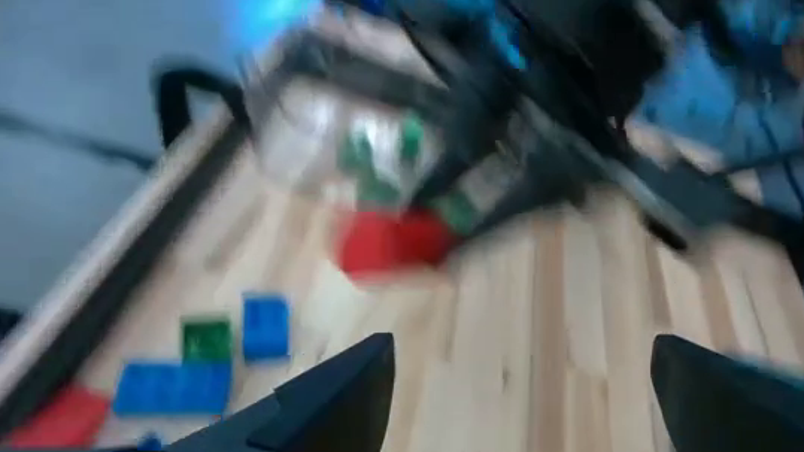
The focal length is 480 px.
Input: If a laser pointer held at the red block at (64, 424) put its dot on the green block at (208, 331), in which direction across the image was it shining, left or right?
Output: right
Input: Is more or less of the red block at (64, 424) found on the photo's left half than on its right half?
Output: more
